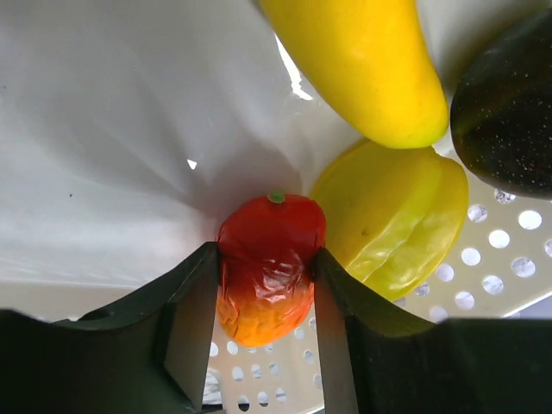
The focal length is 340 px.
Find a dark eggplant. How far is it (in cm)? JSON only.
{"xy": [501, 111], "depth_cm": 10.9}
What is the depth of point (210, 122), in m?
0.123
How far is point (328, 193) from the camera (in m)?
0.153
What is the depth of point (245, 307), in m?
0.138
